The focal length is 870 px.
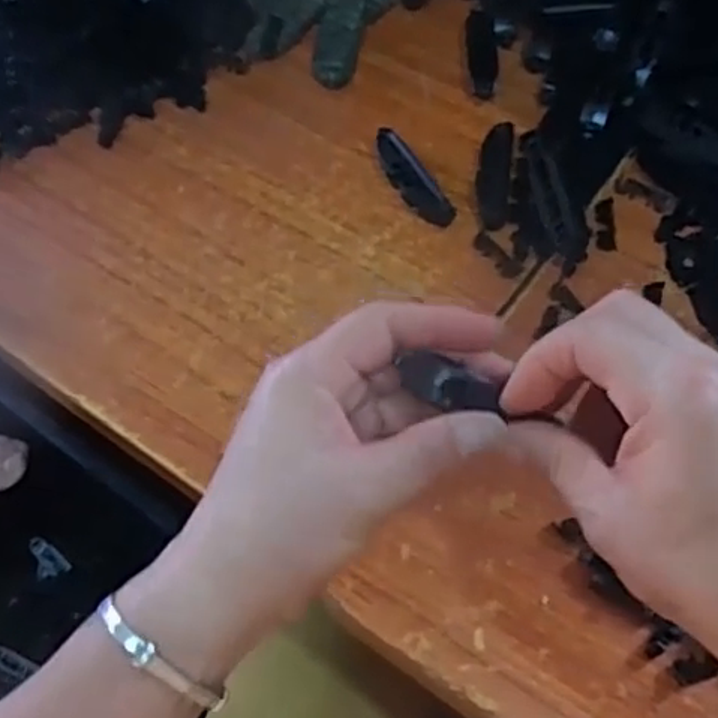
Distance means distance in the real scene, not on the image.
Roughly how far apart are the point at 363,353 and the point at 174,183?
0.905 ft

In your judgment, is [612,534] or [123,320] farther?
[123,320]

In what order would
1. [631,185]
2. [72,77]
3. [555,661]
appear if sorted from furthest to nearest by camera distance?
[72,77], [631,185], [555,661]

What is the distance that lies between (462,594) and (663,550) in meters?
0.155

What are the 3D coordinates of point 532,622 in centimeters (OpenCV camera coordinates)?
(8.0, 12.2, 40.0)

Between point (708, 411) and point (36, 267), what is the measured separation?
0.396 meters

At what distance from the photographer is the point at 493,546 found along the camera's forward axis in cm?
41.6

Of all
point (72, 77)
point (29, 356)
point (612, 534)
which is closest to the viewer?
point (612, 534)

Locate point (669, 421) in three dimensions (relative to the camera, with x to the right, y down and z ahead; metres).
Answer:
(0.096, 0.019, 0.265)

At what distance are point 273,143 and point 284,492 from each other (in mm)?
324

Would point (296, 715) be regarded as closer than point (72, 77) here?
Yes

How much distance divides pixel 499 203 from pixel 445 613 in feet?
0.817

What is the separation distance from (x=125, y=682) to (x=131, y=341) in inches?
9.35

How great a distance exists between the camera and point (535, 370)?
30.7 centimetres

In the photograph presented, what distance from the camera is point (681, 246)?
19.73 inches

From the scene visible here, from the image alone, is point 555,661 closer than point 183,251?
Yes

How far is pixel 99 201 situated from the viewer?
54.3 centimetres

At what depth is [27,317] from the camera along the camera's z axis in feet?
1.627

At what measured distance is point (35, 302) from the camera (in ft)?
1.647

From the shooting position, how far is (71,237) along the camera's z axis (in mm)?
528

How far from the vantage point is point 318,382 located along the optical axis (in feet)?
1.028

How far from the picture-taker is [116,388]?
1.538ft

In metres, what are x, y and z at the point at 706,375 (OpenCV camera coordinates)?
(0.110, 0.005, 0.270)
